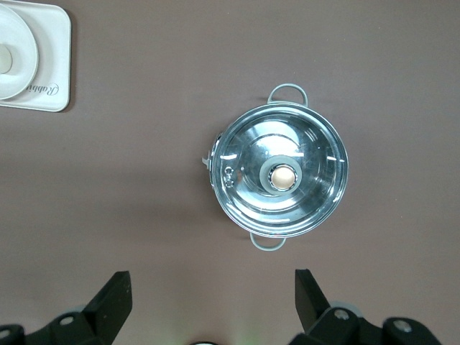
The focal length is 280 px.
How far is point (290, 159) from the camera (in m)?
0.452
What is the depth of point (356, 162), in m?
0.611
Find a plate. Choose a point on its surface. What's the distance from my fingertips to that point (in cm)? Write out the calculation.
Where the fingertips would meet: pixel (213, 274), depth ~ 16.4 cm
Plate: pixel (16, 37), depth ~ 59.7 cm
Ahead = object depth - fingertip depth = 59.7 - 16.4 = 43.3 cm
Right of the fingertips ~ -45.4 cm
Down from the fingertips ~ -35.4 cm
Distance = sqrt(ahead**2 + right**2 + down**2) = sqrt(43.3**2 + (-45.4)**2 + (-35.4)**2) = 72.0 cm
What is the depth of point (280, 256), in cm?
64.9
